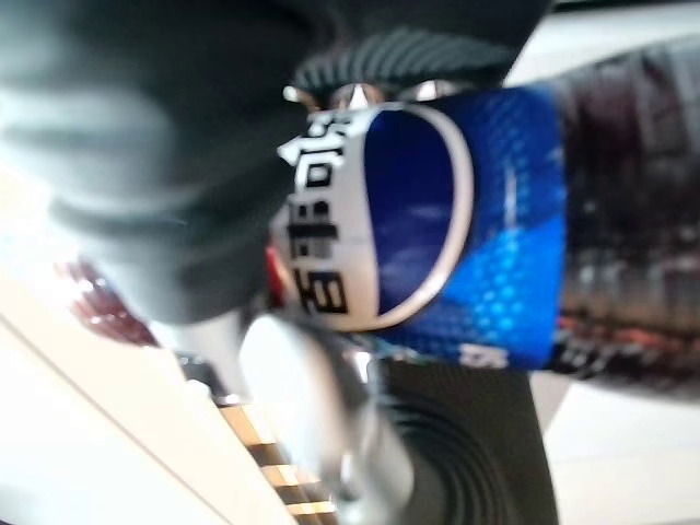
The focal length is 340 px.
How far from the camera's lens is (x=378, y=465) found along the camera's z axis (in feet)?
0.329

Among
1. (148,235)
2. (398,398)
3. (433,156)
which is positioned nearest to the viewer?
(148,235)

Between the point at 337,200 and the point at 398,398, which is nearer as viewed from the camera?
the point at 337,200

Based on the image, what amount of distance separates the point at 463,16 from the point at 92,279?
117 mm

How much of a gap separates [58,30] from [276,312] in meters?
0.070

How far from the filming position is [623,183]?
7.1 centimetres

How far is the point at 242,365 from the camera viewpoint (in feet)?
0.294

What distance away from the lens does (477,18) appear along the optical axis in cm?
6.4

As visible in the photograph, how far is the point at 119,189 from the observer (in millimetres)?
53

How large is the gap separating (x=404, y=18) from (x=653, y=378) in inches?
3.59

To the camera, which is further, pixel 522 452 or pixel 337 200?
pixel 522 452

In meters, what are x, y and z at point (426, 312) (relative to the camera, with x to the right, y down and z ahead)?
(0.024, 0.009, 0.089)

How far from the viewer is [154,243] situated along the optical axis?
0.060m

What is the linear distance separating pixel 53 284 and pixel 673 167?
0.531 ft

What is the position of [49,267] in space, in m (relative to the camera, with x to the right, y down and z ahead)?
(-0.087, -0.004, 0.106)

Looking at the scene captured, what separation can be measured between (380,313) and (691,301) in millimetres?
63

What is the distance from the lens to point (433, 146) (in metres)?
0.082

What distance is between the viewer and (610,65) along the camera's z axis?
0.075 meters

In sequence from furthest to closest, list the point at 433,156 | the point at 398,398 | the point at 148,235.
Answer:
1. the point at 398,398
2. the point at 433,156
3. the point at 148,235

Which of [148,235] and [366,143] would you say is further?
[366,143]

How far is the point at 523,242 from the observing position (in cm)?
7.8

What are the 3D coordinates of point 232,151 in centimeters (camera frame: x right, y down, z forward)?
(-1.6, -2.0, 5.5)
